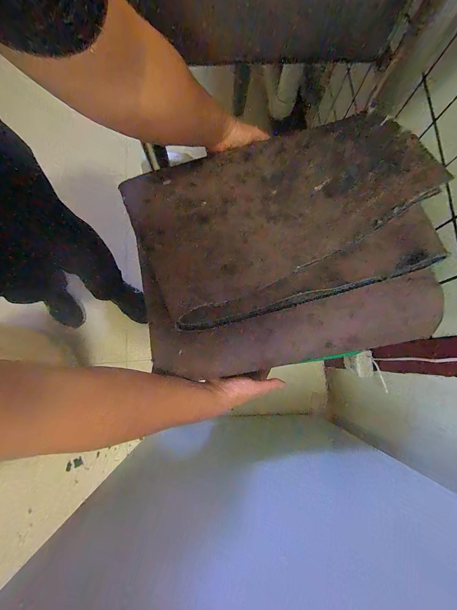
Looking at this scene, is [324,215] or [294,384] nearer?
[324,215]

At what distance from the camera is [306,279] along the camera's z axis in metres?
0.395

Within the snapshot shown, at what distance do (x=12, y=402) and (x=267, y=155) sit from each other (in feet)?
1.616

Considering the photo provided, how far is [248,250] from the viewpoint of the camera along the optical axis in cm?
41.1

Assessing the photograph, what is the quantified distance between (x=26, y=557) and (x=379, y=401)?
0.961m

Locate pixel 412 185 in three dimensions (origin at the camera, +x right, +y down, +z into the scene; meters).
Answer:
(0.269, -0.173, 0.377)

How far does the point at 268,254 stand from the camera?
1.335ft

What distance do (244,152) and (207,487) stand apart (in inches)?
24.79

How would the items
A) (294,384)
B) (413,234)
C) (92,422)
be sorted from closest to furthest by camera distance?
(92,422), (413,234), (294,384)

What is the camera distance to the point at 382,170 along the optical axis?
39.9 centimetres

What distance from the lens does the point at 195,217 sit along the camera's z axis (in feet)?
1.393

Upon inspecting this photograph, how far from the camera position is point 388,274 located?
0.391 meters

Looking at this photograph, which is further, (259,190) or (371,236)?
(259,190)

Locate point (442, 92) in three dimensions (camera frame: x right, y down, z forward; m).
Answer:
(0.389, -0.387, 0.475)

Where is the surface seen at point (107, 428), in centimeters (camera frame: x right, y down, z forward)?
(-13.2, 13.5, 27.5)

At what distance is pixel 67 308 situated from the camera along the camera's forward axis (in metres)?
1.011

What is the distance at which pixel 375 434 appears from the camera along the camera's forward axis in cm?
81.5

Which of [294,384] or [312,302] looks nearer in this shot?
[312,302]

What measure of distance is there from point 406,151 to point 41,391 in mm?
571

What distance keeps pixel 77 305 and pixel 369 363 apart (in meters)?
1.062

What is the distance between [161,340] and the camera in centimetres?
39.7

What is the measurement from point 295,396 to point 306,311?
0.754 meters

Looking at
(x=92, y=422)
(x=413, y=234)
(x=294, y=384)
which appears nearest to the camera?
(x=92, y=422)
